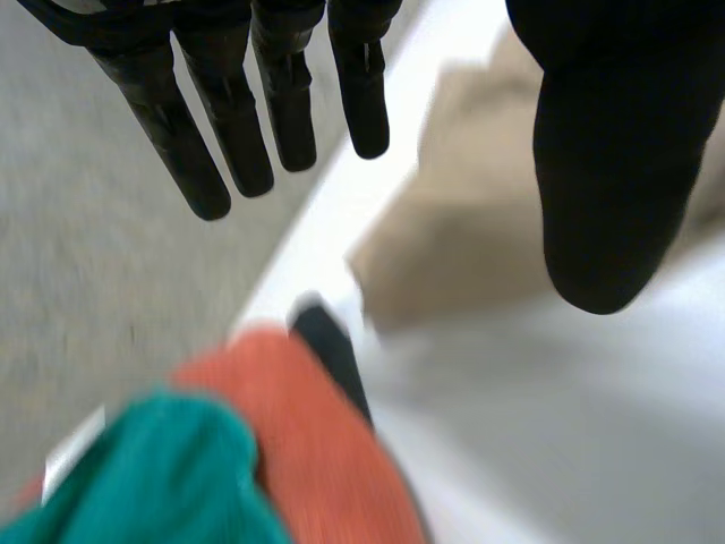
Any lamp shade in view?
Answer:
no
